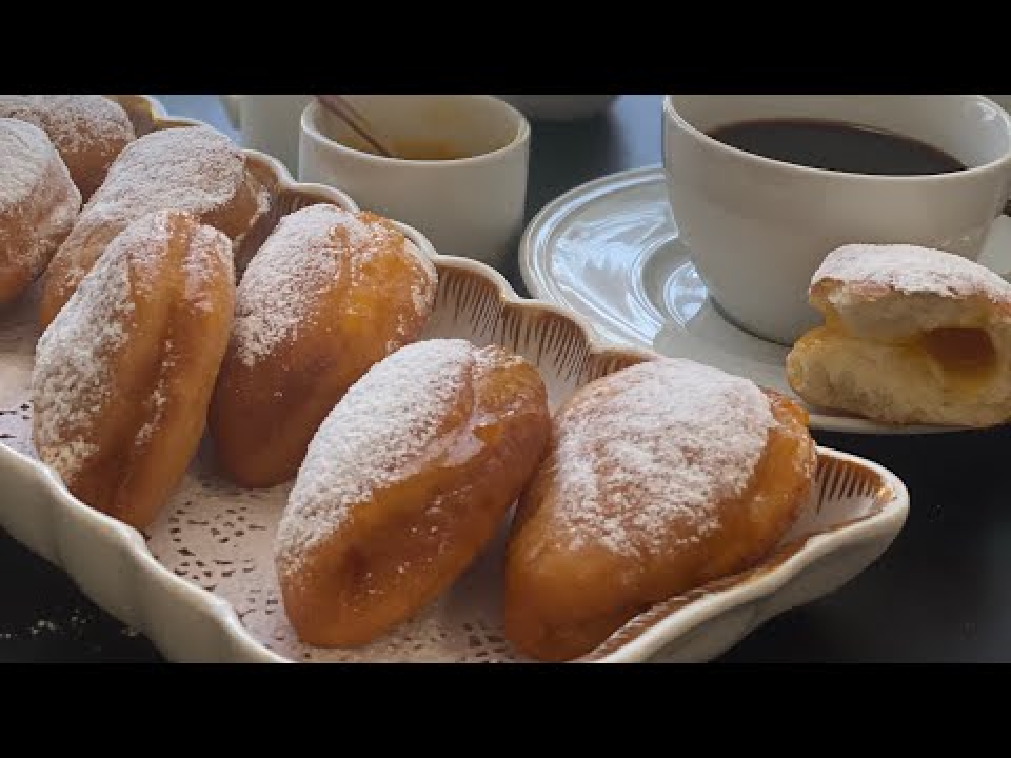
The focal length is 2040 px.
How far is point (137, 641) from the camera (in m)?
0.515
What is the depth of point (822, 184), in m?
0.621
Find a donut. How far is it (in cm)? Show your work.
Position in the image: (133, 367)
Edges: (91, 502), (184, 215)
Apparent span = sqrt((184 - 91)^2 + (502 - 215)^2) = 302 px
Physical span: about 7.7 cm
Depth = focal length * physical span / apparent span = 2040 * 7.7 / 302 = 52.0 cm
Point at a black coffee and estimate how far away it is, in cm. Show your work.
Position in the image: (837, 146)
Edges: (712, 131), (963, 167)
Apparent span = sqrt((963 - 712)^2 + (167 - 131)^2) = 254 px
Physical span: about 8.5 cm
Depth = focal length * physical span / apparent span = 2040 * 8.5 / 254 = 68.3 cm
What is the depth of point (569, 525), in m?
0.487
